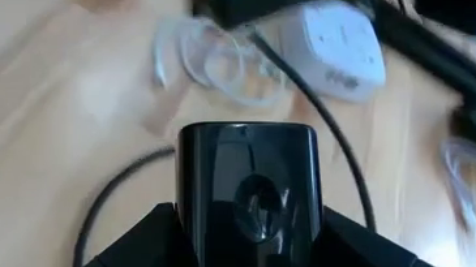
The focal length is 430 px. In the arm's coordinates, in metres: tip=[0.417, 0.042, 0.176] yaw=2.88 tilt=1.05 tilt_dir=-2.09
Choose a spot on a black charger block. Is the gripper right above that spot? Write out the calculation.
Black charger block: at (245, 214)
Spot straight below the gripper: (251, 225)
Error right in the image ≈ -0.012 m
Error up in the image ≈ -0.007 m, after correcting for the viewing angle (in raw pixels, the point is above the landing spot)
Image right, in the arm's axes = (cos(yaw), sin(yaw)) = (cos(2.88), sin(2.88)) = (-0.966, 0.259)
Image up, in the arm's axes = (-sin(yaw), cos(yaw)) = (-0.259, -0.966)
Move = error right * image right + error up * image up = -0.012 * (-0.966, 0.259) + (-0.007) * (-0.259, -0.966) = (0.013, 0.004) m
Target = tip + move = (0.417, 0.042) + (0.013, 0.004) = (0.430, 0.046) m
Distance to move = sqrt(0.013^2 + 0.004^2) = 0.014 m
Lined up (within 0.02 m)? 0.014 < 0.02, so yes
